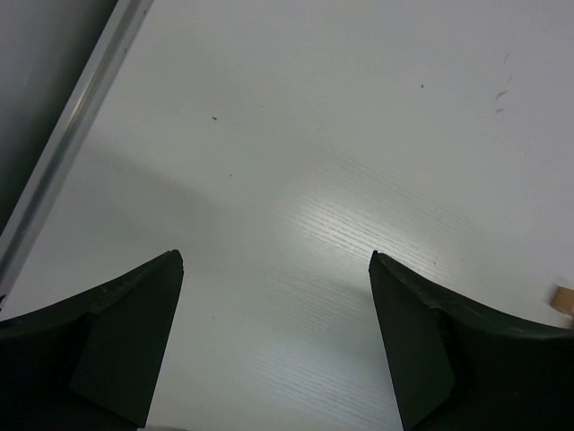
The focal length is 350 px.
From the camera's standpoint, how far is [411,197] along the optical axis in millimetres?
362

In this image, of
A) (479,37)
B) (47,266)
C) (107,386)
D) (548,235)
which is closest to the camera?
(107,386)

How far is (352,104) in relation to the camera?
346 mm

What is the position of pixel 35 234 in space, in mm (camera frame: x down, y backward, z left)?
(16, -304, 223)

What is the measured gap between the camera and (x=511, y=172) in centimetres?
38.2

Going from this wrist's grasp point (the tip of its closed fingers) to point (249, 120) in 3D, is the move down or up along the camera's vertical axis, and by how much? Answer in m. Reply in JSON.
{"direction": "up", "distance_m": 0.108}

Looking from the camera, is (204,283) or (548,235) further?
(548,235)

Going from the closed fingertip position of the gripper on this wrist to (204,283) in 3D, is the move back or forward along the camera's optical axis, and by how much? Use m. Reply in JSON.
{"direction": "forward", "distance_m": 0.181}

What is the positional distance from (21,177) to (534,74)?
542 mm

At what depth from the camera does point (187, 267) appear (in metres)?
0.327

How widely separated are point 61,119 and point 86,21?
9.5 cm

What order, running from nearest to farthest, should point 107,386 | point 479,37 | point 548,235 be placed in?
point 107,386, point 479,37, point 548,235

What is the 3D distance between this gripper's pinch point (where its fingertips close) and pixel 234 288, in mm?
198

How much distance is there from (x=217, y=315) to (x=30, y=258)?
0.170m

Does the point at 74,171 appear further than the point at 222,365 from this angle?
No

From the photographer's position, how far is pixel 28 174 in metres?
0.337

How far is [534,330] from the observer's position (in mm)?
64

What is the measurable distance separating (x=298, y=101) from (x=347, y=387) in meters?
0.291

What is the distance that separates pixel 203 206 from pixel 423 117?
0.240 metres

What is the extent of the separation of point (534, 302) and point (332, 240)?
0.824 feet

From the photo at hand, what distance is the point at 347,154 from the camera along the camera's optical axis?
13.69 inches

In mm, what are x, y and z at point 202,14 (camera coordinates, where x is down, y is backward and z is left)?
(-184, -318, 81)

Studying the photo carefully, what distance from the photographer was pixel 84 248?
1.018ft

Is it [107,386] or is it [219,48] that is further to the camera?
[219,48]

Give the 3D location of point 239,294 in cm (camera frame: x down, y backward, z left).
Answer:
(7.5, -33.6, 4.8)

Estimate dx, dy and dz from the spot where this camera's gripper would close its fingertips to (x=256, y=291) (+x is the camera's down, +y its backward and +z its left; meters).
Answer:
(0.054, -0.190, 0.026)

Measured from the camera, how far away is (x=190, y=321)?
330 millimetres
